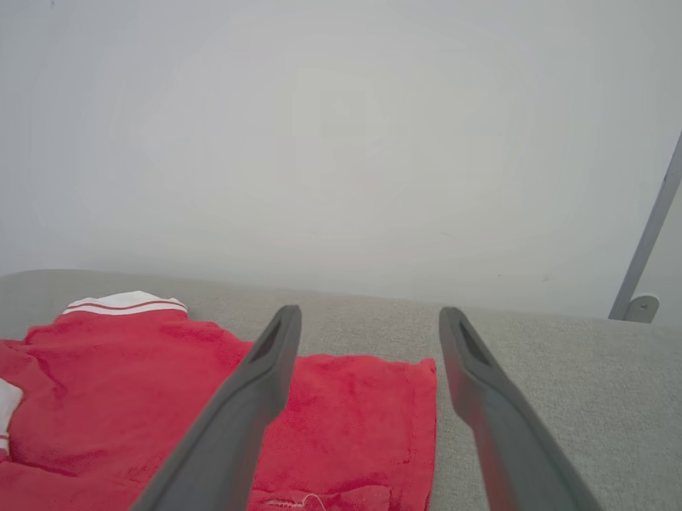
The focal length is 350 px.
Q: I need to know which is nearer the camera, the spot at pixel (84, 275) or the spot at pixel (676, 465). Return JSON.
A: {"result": "spot at pixel (676, 465)"}
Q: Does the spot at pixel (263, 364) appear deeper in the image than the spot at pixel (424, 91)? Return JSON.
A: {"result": false}
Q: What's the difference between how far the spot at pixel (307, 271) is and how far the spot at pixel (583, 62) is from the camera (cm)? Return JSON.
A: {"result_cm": 22.4}
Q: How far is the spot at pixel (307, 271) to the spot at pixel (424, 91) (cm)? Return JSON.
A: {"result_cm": 31.8}
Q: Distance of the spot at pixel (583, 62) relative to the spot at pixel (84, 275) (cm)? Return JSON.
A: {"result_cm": 73.0}
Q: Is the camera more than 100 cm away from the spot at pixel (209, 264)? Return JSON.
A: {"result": false}
